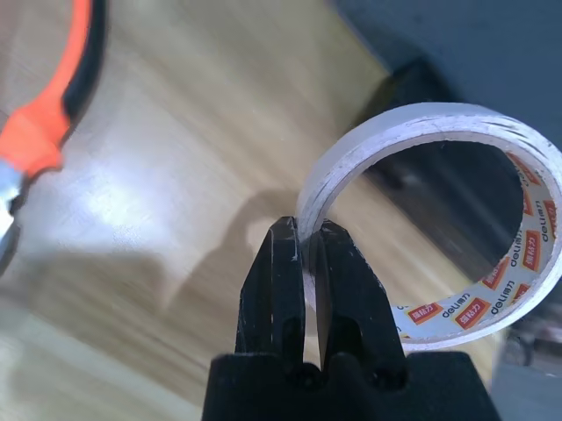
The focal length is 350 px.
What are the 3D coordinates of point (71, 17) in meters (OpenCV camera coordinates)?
(-0.094, -0.088, 0.158)

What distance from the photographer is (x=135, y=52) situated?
16.9cm

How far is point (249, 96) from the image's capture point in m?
0.19

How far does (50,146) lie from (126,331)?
82 millimetres

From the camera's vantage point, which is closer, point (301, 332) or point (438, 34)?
point (301, 332)

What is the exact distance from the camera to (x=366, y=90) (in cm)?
23.6

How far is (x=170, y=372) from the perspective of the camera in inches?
6.11

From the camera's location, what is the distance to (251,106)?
0.633 ft

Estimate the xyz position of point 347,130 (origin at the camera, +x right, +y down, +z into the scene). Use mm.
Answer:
(45, -51, 223)

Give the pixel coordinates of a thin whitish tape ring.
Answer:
(431,223)

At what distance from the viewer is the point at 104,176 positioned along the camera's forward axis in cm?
15.4

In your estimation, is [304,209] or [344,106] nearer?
[304,209]

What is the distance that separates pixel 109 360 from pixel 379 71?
0.24 meters

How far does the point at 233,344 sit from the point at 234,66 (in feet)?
0.48

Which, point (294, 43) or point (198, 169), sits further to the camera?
point (294, 43)

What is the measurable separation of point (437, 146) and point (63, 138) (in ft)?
0.66

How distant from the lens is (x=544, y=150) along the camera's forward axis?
0.344ft

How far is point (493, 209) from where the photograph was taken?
230mm
